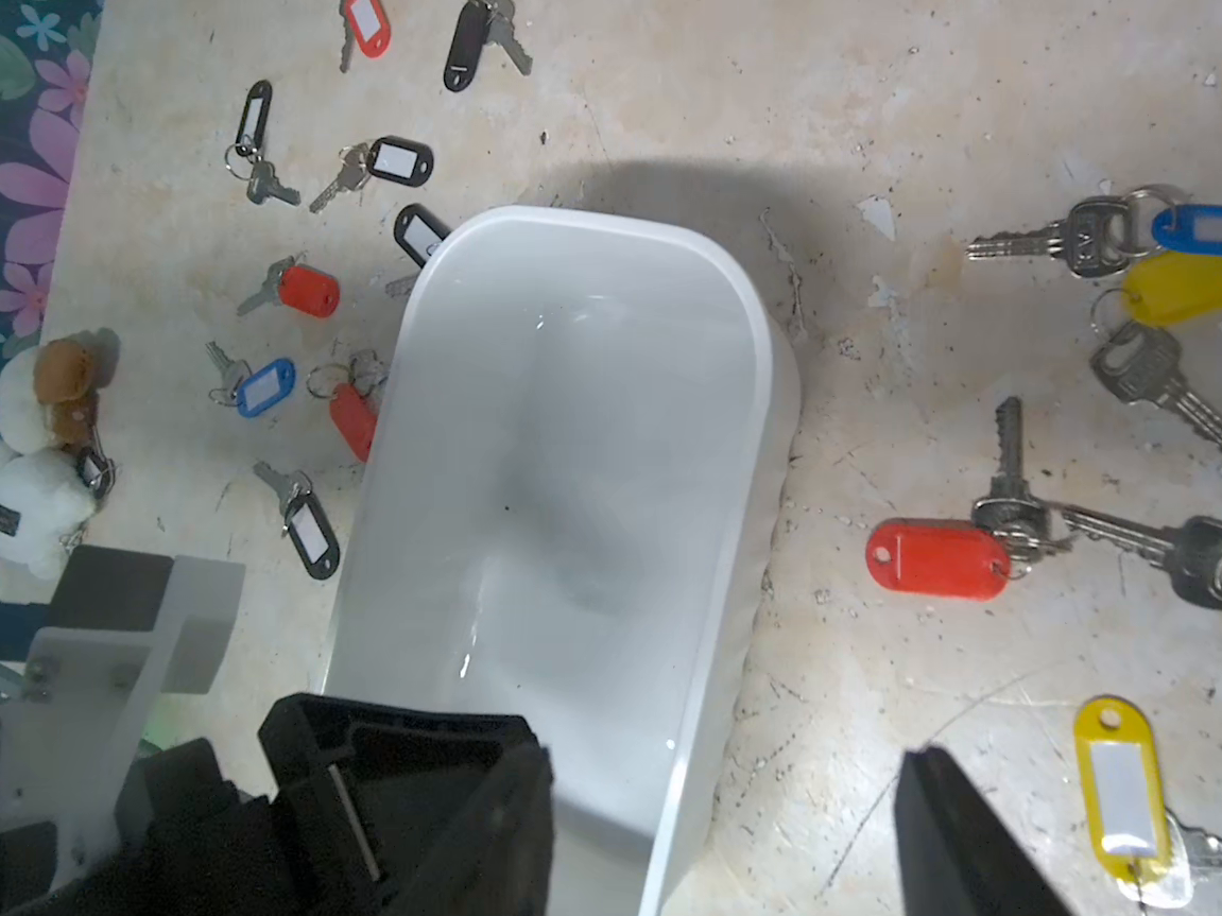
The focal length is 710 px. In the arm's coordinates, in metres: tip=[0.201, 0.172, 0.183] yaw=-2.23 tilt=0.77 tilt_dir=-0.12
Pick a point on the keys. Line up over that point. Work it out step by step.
Keys: pixel (939, 558)
Going straight down, the gripper lands at: (921, 626)
Error right in the picture ~ 0.008 m
Error up in the picture ~ 0.023 m
Picture right, in the arm's axes = (cos(yaw), sin(yaw)) = (cos(-2.23), sin(-2.23)) = (-0.612, -0.790)
Picture up, in the arm's axes = (-sin(yaw), cos(yaw)) = (0.790, -0.612)
Move = error right * picture right + error up * picture up = 0.008 * (-0.612, -0.790) + 0.023 * (0.790, -0.612) = (0.013, -0.020) m
New position = tip + move = (0.201, 0.172) + (0.013, -0.020) = (0.214, 0.152) m
Length of the move = sqrt(0.013**2 + (-0.020)**2) = 0.024 m
Lined up already (within 0.02 m)? 0.024 >= 0.02, so no
